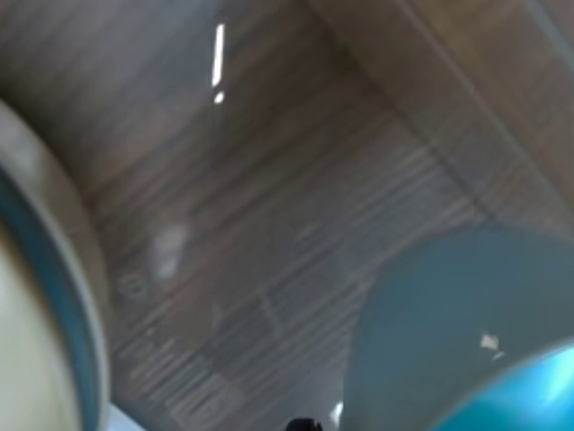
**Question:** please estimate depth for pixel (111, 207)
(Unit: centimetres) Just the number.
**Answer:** 22.3

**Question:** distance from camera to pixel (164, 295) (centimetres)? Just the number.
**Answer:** 23.2

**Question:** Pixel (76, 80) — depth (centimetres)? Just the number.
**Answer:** 21.1

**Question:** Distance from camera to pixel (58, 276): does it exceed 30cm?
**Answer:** no

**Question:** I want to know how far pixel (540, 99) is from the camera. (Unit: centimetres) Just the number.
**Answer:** 21.3

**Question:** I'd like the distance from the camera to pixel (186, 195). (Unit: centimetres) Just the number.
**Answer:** 22.1

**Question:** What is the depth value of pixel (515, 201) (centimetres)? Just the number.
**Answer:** 22.3

